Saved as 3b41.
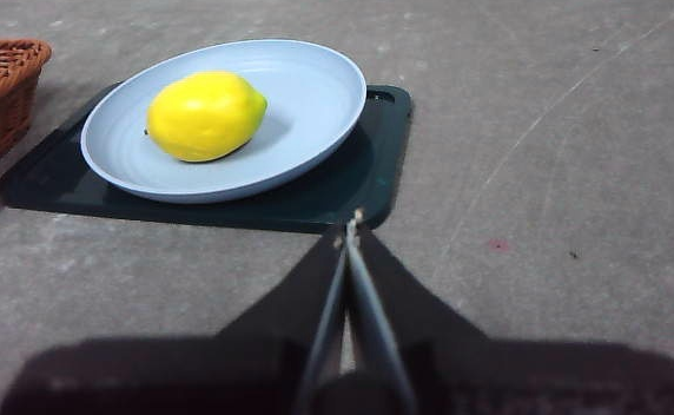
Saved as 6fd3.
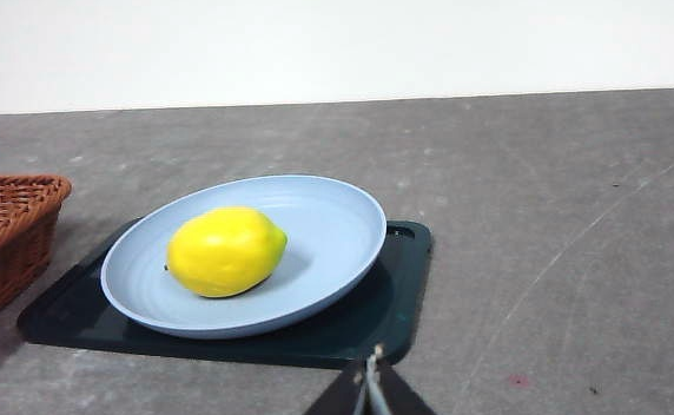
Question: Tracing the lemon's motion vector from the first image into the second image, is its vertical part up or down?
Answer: down

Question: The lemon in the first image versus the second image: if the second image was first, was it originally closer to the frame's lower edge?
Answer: yes

